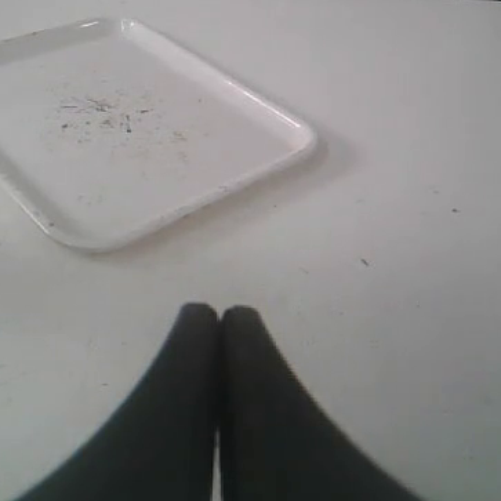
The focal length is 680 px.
How far do I need to slide sideways to line up with the tray at (x=108, y=130)? Answer in centimetres.
7.0 centimeters left
Depth reading at the tray at (x=108, y=130)? Answer in centimetres.
46.0 centimeters
